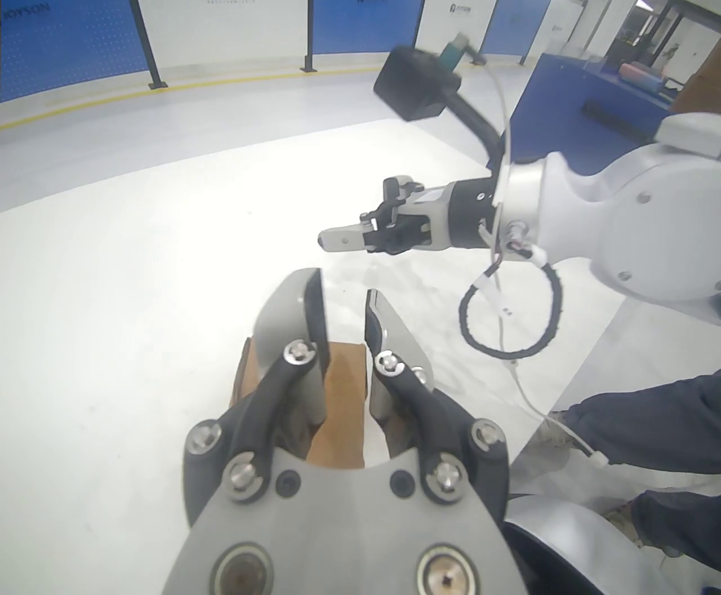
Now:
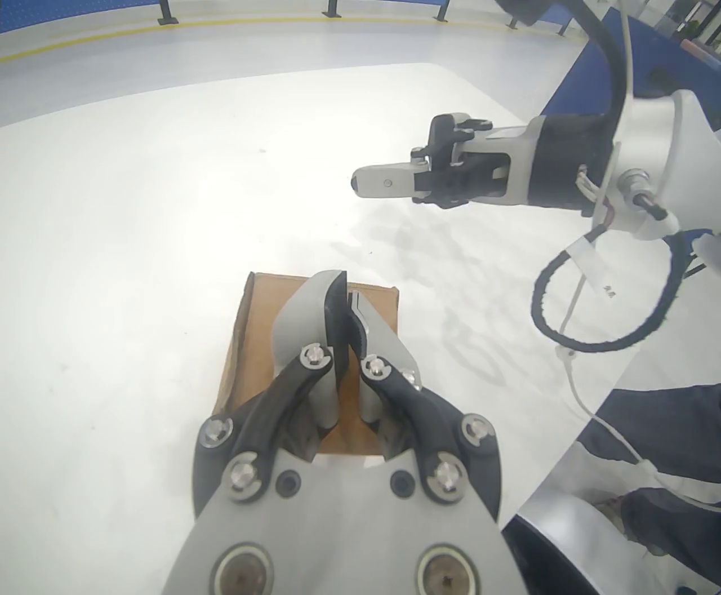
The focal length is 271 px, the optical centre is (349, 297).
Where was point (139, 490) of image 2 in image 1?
[158, 505]
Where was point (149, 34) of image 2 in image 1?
[141, 98]
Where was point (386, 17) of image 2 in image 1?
[358, 68]
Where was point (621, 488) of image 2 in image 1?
[630, 493]
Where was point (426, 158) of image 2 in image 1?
[372, 220]
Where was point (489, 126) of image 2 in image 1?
[421, 188]
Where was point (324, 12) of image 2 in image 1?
[301, 68]
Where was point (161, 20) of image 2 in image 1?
[151, 85]
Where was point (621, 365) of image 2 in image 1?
[571, 372]
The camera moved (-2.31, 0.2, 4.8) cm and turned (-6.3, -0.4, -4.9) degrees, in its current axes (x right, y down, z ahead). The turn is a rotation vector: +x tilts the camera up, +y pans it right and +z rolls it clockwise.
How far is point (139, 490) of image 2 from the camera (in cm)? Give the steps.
Match in image 1: (158, 505)
Lens distortion: too large to triangulate
Depth by eye ≈ 15.0 cm
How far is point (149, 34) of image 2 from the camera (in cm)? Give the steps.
Match in image 1: (141, 98)
Lens distortion: too large to triangulate
Depth by eye ≈ 178.6 cm
